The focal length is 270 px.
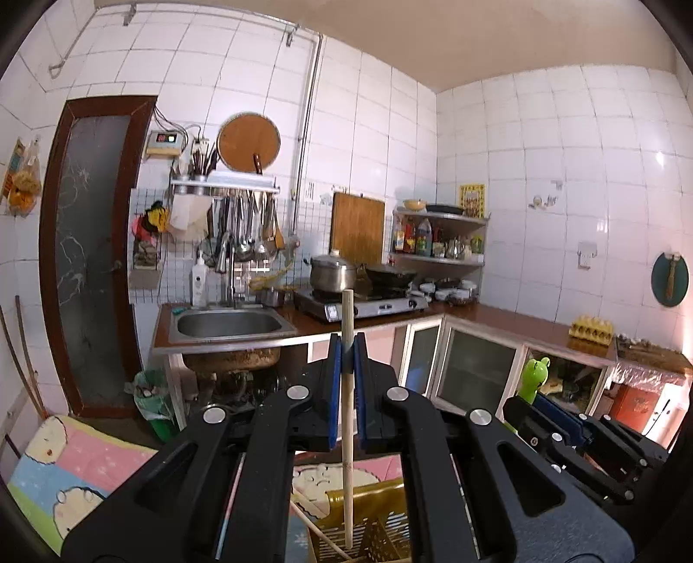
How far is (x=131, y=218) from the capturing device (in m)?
1.02

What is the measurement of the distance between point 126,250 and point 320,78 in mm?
1624

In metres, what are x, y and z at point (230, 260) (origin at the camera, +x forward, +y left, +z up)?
(1.288, 0.599, 0.080)

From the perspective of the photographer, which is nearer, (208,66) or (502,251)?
(208,66)

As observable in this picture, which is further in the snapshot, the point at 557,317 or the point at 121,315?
the point at 557,317

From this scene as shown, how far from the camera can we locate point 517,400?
128mm

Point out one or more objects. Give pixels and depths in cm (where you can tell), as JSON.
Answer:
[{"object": "colourful cartoon play mat", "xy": [73, 459]}, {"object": "frog handle", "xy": [534, 376]}, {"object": "steel sink", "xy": [229, 325], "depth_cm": 105.8}, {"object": "brown door", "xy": [90, 259]}, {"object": "pale wooden chopstick", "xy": [347, 411]}, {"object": "yellow slotted utensil holder", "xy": [372, 528]}]

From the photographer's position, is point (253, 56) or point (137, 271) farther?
point (253, 56)

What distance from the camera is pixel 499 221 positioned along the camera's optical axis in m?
1.80

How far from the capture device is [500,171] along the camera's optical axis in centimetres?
175.2

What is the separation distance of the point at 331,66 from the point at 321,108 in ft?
1.34

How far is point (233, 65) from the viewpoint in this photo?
1.14 metres

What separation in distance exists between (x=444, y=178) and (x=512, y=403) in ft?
7.93

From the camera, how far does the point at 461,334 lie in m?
1.49

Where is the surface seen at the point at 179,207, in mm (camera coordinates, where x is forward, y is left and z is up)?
(1033, 770, 315)

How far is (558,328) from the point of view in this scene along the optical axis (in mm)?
1273

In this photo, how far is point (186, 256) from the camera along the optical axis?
1229 mm

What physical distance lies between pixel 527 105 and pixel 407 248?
5.302ft
